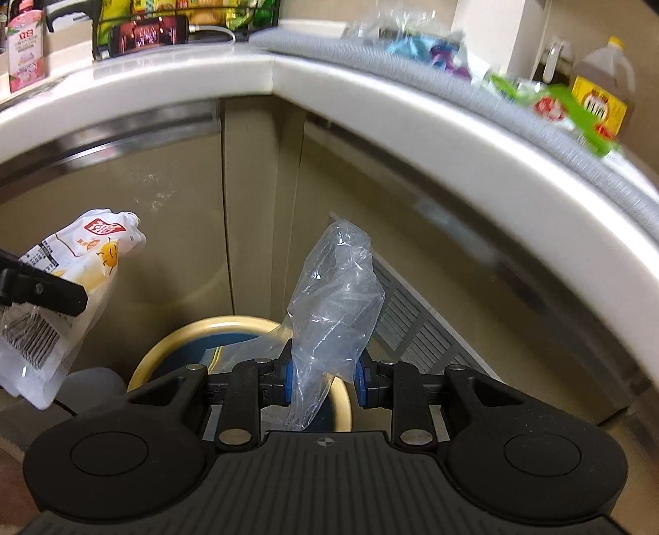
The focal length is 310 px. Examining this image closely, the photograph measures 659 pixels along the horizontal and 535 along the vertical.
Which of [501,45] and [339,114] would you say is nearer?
[339,114]

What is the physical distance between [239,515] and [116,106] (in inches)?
11.71

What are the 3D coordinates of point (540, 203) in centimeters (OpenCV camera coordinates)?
(11.5, -4.0, 13.6)

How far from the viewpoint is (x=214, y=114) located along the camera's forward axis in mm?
263

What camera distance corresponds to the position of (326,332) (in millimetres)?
120

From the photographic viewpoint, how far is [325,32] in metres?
0.467

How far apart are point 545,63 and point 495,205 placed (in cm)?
53.8

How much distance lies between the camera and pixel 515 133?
16.7cm

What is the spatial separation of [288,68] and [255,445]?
31.1cm

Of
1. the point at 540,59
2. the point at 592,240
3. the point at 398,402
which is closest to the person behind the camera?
the point at 398,402

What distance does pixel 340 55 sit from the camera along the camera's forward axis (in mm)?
245

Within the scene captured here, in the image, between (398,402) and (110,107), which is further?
(110,107)

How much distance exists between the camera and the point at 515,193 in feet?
0.482

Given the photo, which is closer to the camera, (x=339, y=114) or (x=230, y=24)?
(x=339, y=114)

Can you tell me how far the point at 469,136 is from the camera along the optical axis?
0.157 meters

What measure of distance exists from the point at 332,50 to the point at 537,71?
1.588 feet

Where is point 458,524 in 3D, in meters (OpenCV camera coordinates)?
(0.020, 0.037, 0.032)

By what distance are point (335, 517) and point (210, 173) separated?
1.072 ft

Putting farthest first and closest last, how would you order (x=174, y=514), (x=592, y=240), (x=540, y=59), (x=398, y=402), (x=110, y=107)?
(x=540, y=59) > (x=110, y=107) > (x=592, y=240) > (x=398, y=402) > (x=174, y=514)

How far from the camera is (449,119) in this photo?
0.162 meters

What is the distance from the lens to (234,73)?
242 millimetres

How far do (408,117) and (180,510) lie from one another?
0.731ft

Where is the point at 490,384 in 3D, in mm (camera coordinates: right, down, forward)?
(47, 31, 76)
